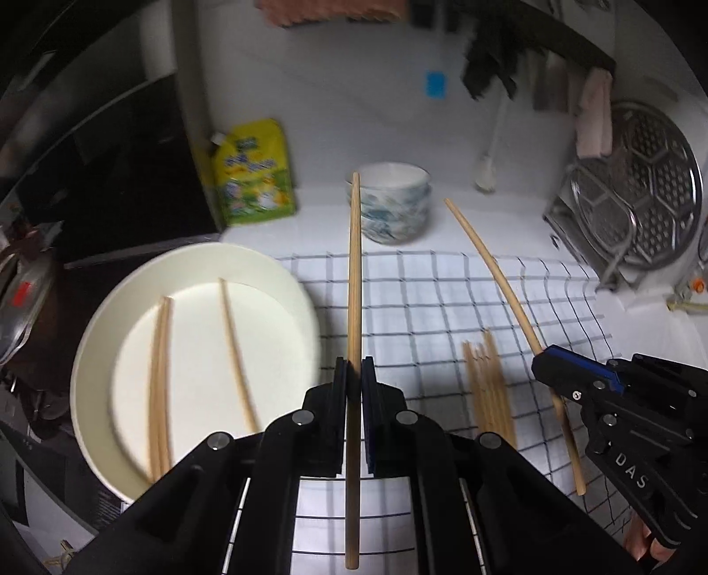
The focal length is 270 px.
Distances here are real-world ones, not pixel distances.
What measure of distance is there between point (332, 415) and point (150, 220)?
0.489 metres

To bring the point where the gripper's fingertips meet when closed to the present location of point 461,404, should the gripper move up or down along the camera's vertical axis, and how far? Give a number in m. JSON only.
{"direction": "down", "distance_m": 0.077}

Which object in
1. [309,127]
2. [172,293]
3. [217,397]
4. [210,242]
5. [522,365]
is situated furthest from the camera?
[210,242]

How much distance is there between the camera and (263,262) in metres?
0.276

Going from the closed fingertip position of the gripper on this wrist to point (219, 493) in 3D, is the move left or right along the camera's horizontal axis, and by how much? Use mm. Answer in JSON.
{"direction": "left", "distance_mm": 33}

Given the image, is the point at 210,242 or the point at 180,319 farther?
the point at 210,242

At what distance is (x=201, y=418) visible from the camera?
21.3 centimetres

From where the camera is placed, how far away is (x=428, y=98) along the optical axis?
12.99 inches

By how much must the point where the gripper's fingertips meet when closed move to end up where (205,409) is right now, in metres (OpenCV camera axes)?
(-0.145, 0.075, 0.089)

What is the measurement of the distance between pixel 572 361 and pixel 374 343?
212 mm

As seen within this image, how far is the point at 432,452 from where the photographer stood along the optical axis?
6.2 centimetres

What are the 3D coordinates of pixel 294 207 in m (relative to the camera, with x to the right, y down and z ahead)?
(-0.106, -0.160, 0.462)

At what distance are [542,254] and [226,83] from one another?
61.3 centimetres

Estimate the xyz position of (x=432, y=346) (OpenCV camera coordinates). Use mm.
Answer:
(90, 56, 296)

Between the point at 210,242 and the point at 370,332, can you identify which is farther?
the point at 210,242

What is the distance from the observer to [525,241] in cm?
43.1

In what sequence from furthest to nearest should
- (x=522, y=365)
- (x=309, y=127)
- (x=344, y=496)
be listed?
(x=309, y=127), (x=522, y=365), (x=344, y=496)

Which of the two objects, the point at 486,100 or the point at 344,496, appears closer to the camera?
the point at 344,496

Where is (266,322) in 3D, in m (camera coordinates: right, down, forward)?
(-0.095, 0.028, 0.285)

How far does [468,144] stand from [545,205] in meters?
0.246

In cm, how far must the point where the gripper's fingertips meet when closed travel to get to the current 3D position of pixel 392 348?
17.1

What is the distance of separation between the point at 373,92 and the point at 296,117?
12.6 centimetres

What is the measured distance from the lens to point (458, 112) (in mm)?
344

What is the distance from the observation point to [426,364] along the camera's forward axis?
282 mm

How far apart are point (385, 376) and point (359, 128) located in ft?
1.195

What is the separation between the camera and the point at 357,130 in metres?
0.374

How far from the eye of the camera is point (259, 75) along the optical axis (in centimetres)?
28.7
